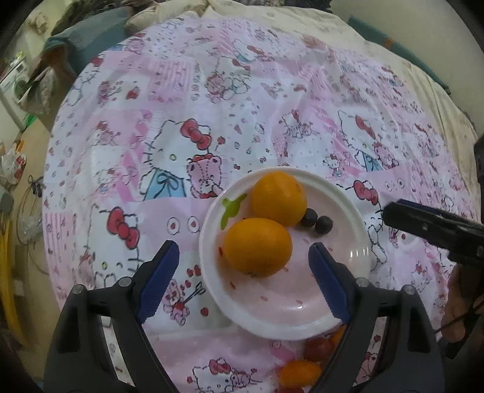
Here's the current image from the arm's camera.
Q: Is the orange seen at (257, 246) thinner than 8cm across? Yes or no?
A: yes
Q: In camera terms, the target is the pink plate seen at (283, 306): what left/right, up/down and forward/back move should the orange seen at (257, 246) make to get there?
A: right 3.1cm, down 7.7cm and forward 2.1cm
